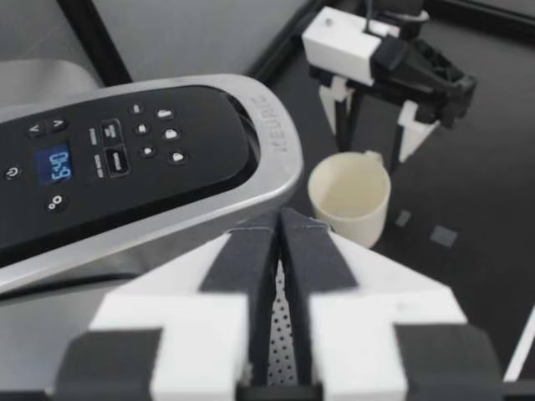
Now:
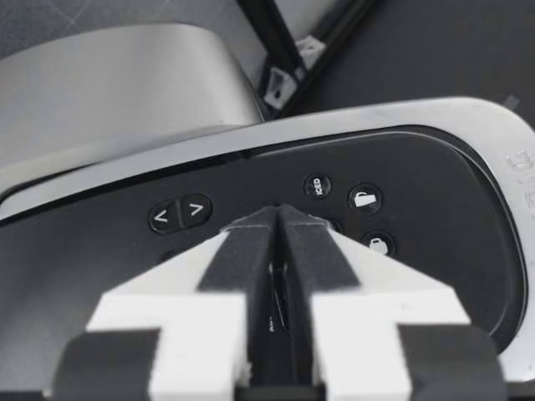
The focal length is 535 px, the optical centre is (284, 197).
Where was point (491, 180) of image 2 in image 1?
[243, 109]
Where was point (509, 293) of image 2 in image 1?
[250, 155]
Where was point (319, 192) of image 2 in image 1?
[138, 112]
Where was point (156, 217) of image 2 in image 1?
[31, 129]
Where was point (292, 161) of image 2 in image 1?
[123, 100]
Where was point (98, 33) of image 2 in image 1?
[4, 63]
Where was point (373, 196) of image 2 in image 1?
[170, 113]
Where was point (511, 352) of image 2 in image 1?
[252, 185]
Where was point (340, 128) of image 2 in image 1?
[154, 86]
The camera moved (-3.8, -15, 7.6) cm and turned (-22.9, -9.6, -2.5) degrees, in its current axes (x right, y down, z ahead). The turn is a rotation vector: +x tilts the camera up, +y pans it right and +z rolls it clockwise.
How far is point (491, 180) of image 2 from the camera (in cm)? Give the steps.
Match in image 1: (243, 109)
Lens distortion: small
With the camera's turn undone = (243, 109) rotated by (22.9, 9.6, 2.5) degrees = (345, -141)
Disparity in y = -141 − 180 = -321 px
Pixels from centre = -141 − 197 = -338 px
Depth = (focal length × move down − pixels from centre × move ahead) ÷ disparity = (535 × (-15) − (-338) × 7.6) ÷ (-321) = (-8025 − (-2568.8)) ÷ (-321) = -5456.2 ÷ (-321) = 17.0 cm
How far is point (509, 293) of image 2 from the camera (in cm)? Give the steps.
Match in image 1: (250, 155)
Lens distortion: small
With the camera's turn undone = (250, 155) rotated by (22.9, 9.6, 2.5) degrees = (350, -81)
Disparity in y = -81 − 293 = -374 px
Pixels from centre = -81 − 197 = -278 px
Depth = (focal length × move down − pixels from centre × move ahead) ÷ disparity = (535 × (-15) − (-278) × 7.6) ÷ (-374) = (-8025 − (-2112.8)) ÷ (-374) = -5912.2 ÷ (-374) = 15.8 cm
